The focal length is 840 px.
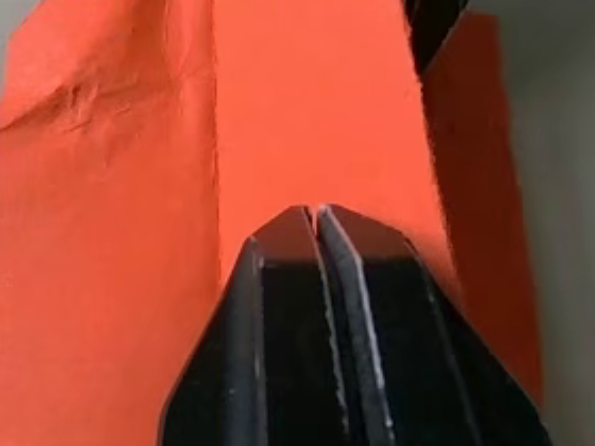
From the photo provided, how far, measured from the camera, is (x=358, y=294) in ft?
0.241

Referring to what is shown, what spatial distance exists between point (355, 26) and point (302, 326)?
0.053m

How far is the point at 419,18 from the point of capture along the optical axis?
12.7 centimetres

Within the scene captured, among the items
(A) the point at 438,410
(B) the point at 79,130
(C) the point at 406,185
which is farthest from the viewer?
(B) the point at 79,130

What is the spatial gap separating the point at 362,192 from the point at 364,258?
0.026m

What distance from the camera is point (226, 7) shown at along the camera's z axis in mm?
127

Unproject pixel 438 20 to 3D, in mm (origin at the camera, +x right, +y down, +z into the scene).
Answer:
(21, -31, 127)

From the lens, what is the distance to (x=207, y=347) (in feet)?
0.233

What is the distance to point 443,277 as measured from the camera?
91mm

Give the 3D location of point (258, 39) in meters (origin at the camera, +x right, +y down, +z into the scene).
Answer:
(-0.006, -0.027, 0.122)

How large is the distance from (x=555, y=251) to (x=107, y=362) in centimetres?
7.2

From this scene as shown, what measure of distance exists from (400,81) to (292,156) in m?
0.018

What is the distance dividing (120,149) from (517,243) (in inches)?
2.47

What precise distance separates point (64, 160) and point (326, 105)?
0.134ft

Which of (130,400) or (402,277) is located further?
(130,400)

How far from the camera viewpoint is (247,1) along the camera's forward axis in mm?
125

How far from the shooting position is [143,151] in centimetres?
12.1

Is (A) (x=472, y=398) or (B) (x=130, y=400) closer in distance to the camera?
(A) (x=472, y=398)

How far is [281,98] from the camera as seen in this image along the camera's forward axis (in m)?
0.116

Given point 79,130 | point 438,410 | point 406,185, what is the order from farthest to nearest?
point 79,130, point 406,185, point 438,410

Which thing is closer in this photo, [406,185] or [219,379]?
[219,379]

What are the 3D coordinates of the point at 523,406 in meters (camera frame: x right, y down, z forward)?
(0.018, 0.014, 0.067)

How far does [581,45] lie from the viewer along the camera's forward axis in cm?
15.1
